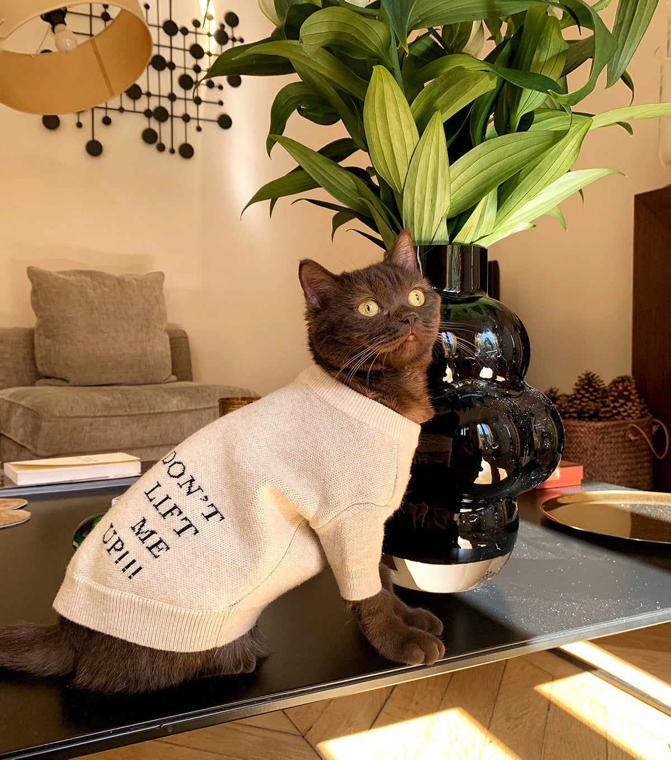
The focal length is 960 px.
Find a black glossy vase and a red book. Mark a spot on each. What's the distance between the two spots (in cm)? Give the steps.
Black glossy vase: at (472, 436), depth ~ 103.0 cm
Red book: at (565, 476), depth ~ 154.5 cm
Difference in the image plane ~ 24.1 cm
Depth difference = 154.5 - 103.0 = 51.5 cm
Total distance = sqrt(difference in the image plane**2 + depth difference**2) = sqrt(24.1**2 + 51.5**2) = 56.9 cm
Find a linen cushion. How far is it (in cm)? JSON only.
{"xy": [100, 327], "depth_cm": 282.0}
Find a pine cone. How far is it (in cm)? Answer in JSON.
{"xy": [587, 397], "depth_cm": 234.6}
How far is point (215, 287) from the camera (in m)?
3.478
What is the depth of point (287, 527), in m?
0.912
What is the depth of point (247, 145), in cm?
350.6
